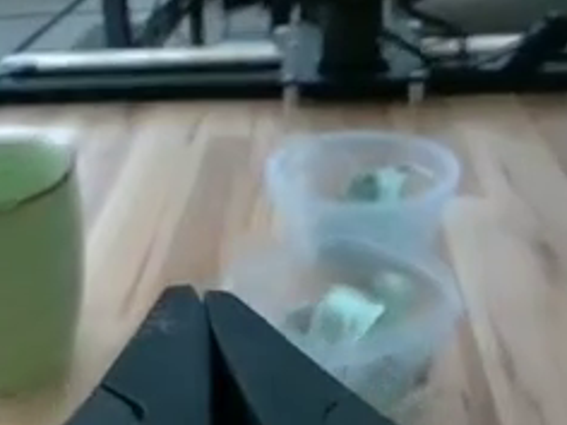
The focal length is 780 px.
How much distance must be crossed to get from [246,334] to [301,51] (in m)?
0.69

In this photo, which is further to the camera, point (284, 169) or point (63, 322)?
point (284, 169)

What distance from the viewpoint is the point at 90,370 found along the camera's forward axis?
38.5 cm

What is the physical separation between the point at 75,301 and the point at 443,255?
8.98 inches

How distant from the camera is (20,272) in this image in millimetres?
317

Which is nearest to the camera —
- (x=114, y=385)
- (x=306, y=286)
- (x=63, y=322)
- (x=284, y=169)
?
(x=114, y=385)

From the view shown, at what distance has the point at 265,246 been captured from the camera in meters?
0.50

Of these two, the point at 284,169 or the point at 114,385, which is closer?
the point at 114,385

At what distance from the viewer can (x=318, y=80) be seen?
2.385ft

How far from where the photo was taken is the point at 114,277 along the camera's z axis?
1.536ft

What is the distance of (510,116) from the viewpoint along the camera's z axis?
0.69 metres

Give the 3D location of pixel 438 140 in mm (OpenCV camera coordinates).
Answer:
(118, -57, 649)

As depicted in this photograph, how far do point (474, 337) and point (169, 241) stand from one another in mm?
196

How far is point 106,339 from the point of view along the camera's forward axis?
40.9 centimetres

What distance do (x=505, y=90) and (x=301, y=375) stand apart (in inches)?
27.40

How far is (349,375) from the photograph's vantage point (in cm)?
31.3

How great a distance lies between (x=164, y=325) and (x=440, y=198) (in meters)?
0.36

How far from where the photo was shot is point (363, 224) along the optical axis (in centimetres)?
42.6

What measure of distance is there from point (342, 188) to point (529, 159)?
18.2 cm

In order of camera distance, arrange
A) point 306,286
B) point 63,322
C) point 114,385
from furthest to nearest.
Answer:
1. point 306,286
2. point 63,322
3. point 114,385

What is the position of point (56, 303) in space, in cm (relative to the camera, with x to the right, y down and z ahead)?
(-10.3, 4.2, 34.2)

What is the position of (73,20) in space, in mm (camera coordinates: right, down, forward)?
(-1049, -960, 3750)
